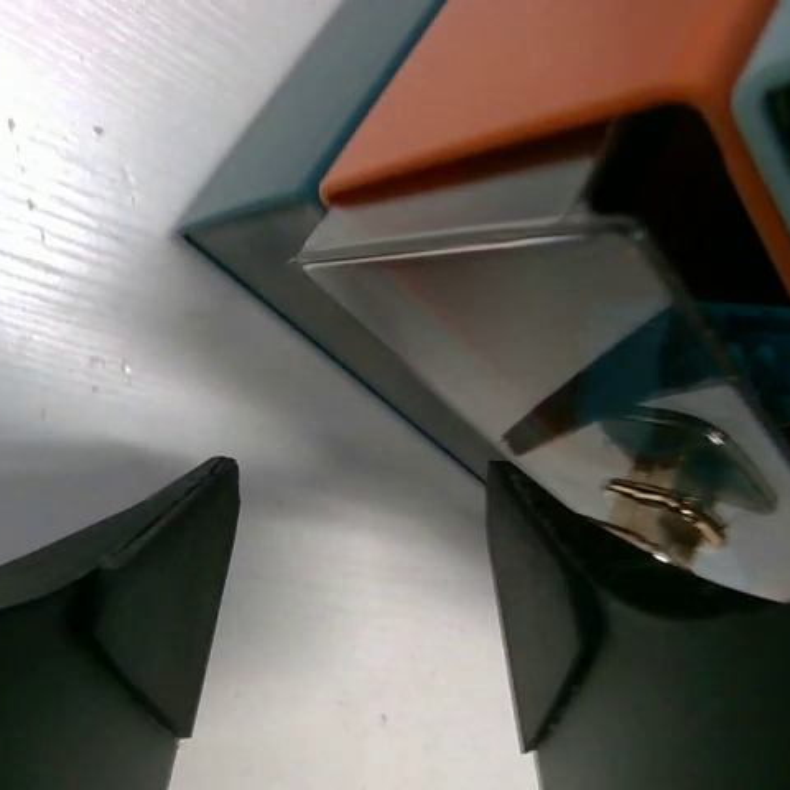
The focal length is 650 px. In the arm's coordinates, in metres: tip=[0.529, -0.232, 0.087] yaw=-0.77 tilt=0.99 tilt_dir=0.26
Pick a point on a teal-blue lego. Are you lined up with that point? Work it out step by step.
Teal-blue lego: at (733, 354)
Going straight down, the gripper lands at: (236, 440)
Gap right in the picture ≈ 0.001 m
Gap up in the picture ≈ 0.029 m
Picture right, in the arm's axes = (cos(yaw), sin(yaw)) = (cos(-0.77), sin(-0.77)) = (0.718, -0.696)
Picture up, in the arm's axes = (-sin(yaw), cos(yaw)) = (0.696, 0.718)
Move = gap right × picture right + gap up × picture up = 0.001 × (0.718, -0.696) + 0.029 × (0.696, 0.718) = (0.021, 0.020) m
New position = tip + move = (0.529, -0.232) + (0.021, 0.020) = (0.550, -0.212) m
Length of the move = √(0.021² + 0.020²) = 0.029 m
Lined up (within 0.02 m)? 0.029 ≥ 0.02, so no
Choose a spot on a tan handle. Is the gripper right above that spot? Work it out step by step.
Tan handle: at (667, 494)
Going straight down, the gripper lands at: (236, 440)
Gap right in the picture ≈ 0.028 m
Gap up in the picture ≈ 0.002 m
Picture right, in the arm's axes = (cos(yaw), sin(yaw)) = (cos(-0.77), sin(-0.77)) = (0.718, -0.696)
Picture up, in the arm's axes = (-sin(yaw), cos(yaw)) = (0.696, 0.718)
Move = gap right × picture right + gap up × picture up = 0.028 × (0.718, -0.696) + 0.002 × (0.696, 0.718) = (0.021, -0.018) m
New position = tip + move = (0.529, -0.232) + (0.021, -0.018) = (0.550, -0.250) m
Length of the move = √(0.021² + (-0.018)²) = 0.028 m
Lined up (within 0.02 m)? 0.028 ≥ 0.02, so no
